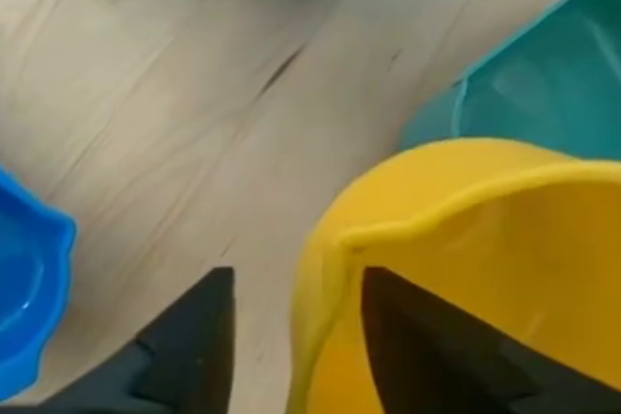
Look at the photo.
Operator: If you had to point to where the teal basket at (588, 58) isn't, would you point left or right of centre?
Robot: Left
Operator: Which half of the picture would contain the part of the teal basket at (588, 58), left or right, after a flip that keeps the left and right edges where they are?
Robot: Right
